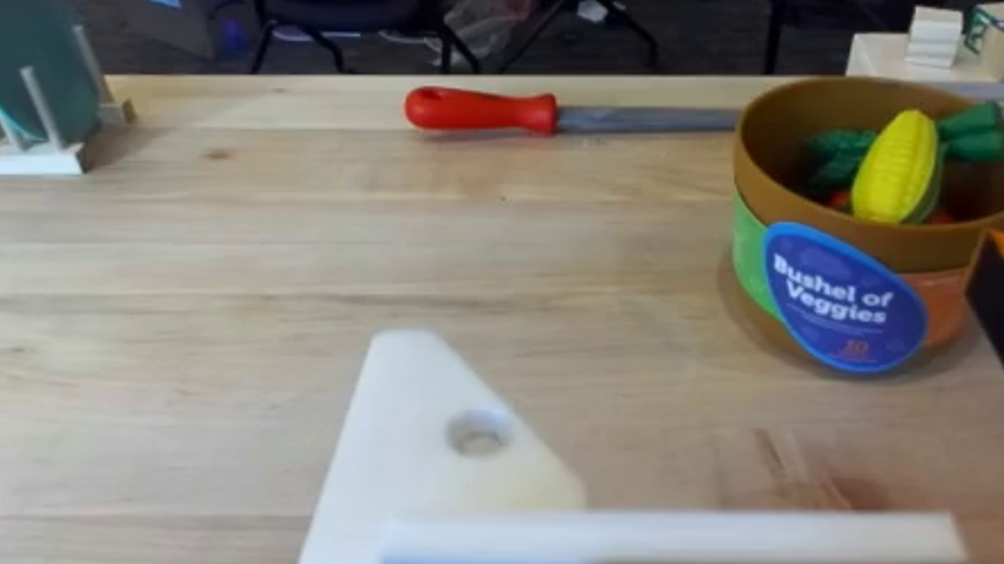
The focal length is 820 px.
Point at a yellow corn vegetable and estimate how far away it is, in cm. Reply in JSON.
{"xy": [898, 161], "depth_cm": 36.4}
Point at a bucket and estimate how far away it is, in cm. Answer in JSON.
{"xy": [860, 291], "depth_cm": 35.6}
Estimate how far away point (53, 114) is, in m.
0.538
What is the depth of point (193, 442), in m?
0.367
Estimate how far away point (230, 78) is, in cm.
66.7
